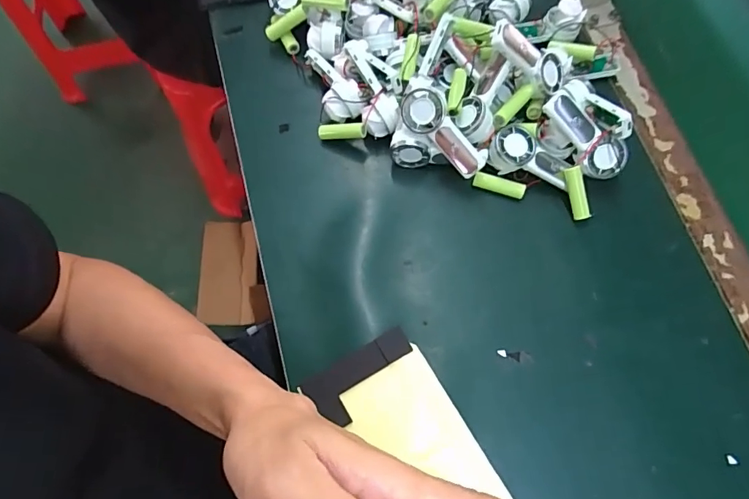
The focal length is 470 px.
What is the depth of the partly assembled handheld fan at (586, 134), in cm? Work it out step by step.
Opposite edges: (544, 103), (621, 172)
Actual size ≈ 9.7 cm
Size in pixels = √((621 - 544)² + (172 - 103)²) = 103 px
Distance = focal length · actual size / size in pixels = 470 · 9.7 / 103 = 44.3 cm
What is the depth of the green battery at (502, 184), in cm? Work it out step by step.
Opposite edges: (472, 177), (525, 193)
Actual size ≈ 5.5 cm
Size in pixels = √((525 - 472)² + (193 - 177)²) = 55 px
Distance = focal length · actual size / size in pixels = 470 · 5.5 / 55 = 47.0 cm
